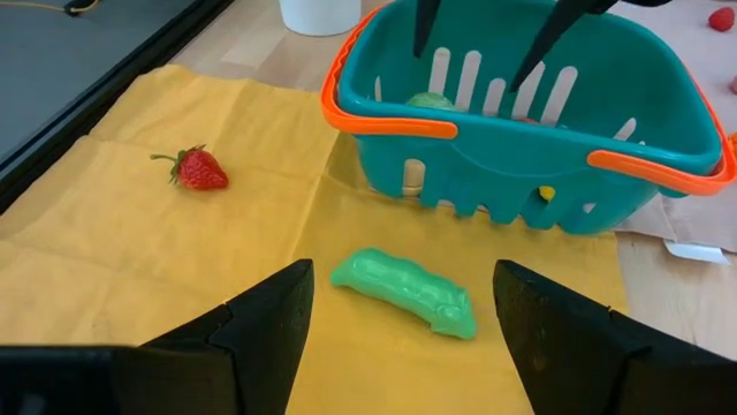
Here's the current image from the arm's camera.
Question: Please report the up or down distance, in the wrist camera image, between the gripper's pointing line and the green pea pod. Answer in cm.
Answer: down: 6.1

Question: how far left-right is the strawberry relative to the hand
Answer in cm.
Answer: left: 13.6

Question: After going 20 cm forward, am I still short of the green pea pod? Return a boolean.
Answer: false

